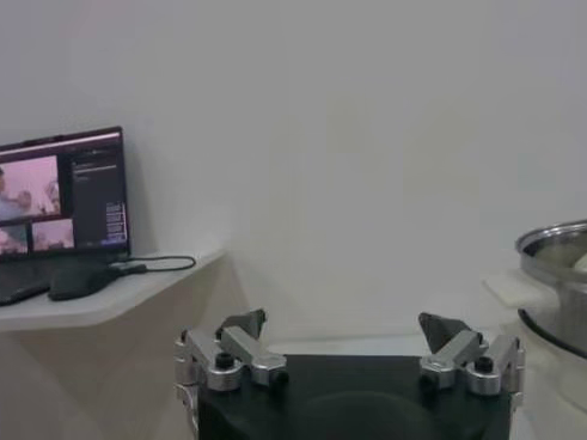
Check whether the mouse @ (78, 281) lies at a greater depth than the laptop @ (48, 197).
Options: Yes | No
No
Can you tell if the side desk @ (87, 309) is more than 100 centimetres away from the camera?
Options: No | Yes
No
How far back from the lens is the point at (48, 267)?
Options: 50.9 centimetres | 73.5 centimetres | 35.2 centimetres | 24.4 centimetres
73.5 centimetres
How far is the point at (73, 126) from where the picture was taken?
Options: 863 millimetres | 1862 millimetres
863 millimetres
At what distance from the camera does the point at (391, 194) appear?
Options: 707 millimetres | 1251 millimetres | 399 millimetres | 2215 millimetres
707 millimetres
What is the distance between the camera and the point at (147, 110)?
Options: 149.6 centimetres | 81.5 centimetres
81.5 centimetres
